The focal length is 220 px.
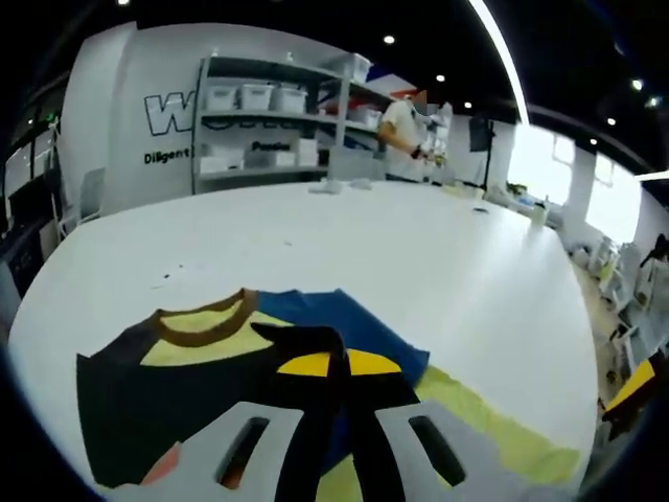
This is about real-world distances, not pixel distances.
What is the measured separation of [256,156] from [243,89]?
977 millimetres

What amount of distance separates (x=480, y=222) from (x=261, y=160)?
2423mm

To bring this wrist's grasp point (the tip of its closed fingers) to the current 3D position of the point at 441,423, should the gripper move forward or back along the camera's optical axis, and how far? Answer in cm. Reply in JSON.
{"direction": "back", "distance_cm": 8.1}

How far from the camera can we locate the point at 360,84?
208.2cm

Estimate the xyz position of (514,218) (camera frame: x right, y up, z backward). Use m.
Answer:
(1.032, 0.186, -0.996)

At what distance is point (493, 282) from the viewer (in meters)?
0.339

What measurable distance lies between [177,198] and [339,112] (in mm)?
1989

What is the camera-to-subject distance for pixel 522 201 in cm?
244.5

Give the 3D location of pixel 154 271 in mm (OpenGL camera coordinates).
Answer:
(-301, -35, -268)

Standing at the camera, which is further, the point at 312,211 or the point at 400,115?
the point at 400,115

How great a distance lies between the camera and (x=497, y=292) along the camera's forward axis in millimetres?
311

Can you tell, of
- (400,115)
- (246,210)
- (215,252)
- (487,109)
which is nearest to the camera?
(215,252)

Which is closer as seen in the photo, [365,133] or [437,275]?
[437,275]

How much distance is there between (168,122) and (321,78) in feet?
5.725

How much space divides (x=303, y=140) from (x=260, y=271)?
7.088ft

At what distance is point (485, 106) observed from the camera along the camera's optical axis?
359.6cm

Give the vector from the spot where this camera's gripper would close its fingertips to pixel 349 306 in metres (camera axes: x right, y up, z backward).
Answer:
(0.015, -0.015, -0.126)

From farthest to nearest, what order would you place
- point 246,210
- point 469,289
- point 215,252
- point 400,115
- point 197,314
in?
point 400,115, point 246,210, point 215,252, point 469,289, point 197,314

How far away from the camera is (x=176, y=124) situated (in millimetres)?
1549

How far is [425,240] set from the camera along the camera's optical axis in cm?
49.2

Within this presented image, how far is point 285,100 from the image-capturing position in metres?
1.690

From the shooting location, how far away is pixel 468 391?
15.1 centimetres

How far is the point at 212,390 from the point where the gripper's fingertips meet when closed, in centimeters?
12.1

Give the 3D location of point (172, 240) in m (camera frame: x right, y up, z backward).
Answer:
(-0.348, 0.020, -0.370)

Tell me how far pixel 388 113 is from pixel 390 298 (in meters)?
1.529

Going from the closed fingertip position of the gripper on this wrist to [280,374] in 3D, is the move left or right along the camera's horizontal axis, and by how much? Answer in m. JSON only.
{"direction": "left", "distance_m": 0.021}
